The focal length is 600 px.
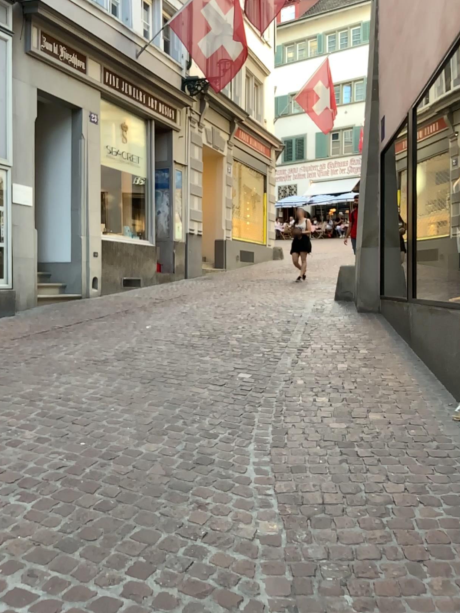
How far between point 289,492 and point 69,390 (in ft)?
6.39

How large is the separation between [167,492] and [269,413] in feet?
4.19

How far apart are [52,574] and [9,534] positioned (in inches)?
12.7

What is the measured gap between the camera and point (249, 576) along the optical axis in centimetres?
216

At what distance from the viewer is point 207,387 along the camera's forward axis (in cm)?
441

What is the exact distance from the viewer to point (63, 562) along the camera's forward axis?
2.15 meters

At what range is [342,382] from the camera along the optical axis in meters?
4.56

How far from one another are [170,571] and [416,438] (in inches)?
70.1

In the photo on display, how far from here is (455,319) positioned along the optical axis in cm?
417

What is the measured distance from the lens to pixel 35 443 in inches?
126

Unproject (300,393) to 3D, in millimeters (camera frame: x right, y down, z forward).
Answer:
(501, 617, 4316)

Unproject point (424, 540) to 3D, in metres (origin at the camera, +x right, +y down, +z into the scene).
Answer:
(0.75, 0.90, 2.38)

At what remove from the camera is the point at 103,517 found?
2483mm

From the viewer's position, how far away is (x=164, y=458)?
3120 mm

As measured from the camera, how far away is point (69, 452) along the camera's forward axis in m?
3.11

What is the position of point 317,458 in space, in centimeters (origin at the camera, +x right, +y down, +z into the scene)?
(45, 79, 317)

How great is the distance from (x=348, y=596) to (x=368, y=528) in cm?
45
